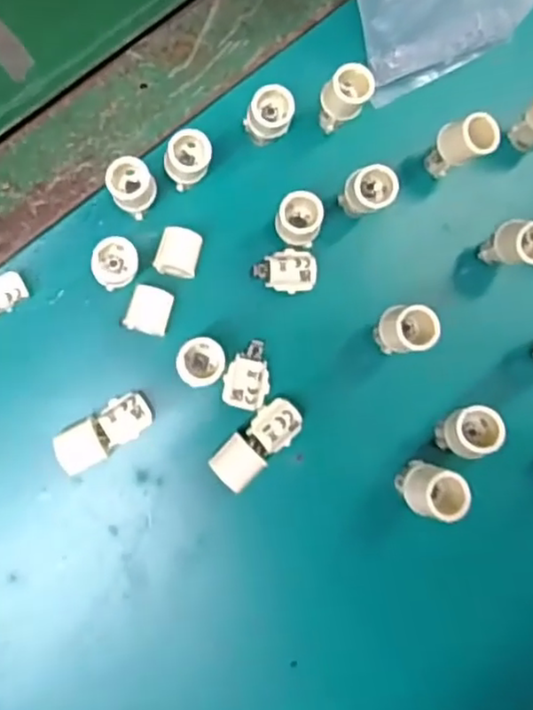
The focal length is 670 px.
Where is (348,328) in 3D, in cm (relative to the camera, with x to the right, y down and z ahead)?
(3.8, -1.4, 32.6)

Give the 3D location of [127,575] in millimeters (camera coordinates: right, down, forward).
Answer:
(-63, 97, 308)

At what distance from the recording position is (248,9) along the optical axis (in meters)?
0.326

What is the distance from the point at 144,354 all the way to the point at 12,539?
101 millimetres

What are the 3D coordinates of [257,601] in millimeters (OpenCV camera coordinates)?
(-5, 108, 316)

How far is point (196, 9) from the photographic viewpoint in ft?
1.065

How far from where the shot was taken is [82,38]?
0.326m

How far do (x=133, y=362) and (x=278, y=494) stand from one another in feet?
0.295

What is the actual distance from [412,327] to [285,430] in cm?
7.2

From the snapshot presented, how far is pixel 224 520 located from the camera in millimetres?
314

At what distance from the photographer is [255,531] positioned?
0.316 metres

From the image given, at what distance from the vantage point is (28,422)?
0.311 m

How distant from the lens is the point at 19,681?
0.301 metres

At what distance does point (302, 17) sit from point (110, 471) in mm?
245

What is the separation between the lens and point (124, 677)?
0.306 m

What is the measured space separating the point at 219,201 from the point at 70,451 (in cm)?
13.8

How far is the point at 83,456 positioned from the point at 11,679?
10.0 cm

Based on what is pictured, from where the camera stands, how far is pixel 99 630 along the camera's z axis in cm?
30.6
